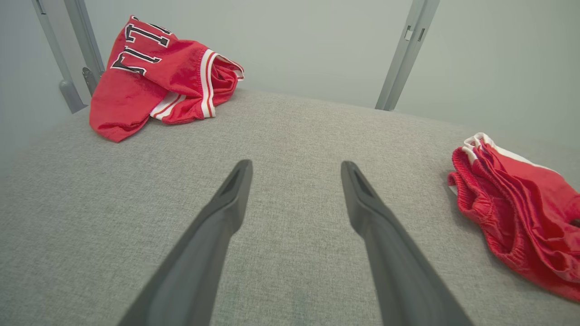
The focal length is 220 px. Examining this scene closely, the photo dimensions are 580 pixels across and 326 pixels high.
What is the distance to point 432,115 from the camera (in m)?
0.772

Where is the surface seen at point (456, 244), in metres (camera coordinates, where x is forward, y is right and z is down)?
(0.200, 0.154, 0.082)

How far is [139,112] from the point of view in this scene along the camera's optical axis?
29.2cm

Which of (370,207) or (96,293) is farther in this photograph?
(96,293)

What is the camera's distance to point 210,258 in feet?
0.204

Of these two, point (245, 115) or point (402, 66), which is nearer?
point (245, 115)

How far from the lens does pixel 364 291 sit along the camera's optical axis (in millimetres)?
165

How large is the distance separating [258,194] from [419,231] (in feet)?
0.518

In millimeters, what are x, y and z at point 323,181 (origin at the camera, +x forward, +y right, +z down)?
(243, 36, 28)

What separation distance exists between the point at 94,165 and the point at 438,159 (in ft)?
1.383

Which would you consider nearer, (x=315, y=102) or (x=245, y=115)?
(x=245, y=115)

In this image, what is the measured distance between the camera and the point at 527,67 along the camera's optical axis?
642 millimetres

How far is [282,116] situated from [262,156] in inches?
4.37

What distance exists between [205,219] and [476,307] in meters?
0.217

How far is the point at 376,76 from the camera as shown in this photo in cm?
70.3

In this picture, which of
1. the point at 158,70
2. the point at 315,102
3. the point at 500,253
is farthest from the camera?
the point at 315,102

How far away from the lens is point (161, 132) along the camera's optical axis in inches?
11.23

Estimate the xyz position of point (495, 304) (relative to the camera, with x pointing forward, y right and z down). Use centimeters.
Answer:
(16.4, 16.2, 11.8)

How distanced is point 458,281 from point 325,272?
0.111m

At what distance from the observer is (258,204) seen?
0.212 meters

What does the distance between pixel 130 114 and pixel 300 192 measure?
246 mm

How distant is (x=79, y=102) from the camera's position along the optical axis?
2.171ft

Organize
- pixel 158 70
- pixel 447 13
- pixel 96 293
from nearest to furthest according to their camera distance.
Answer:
1. pixel 96 293
2. pixel 158 70
3. pixel 447 13
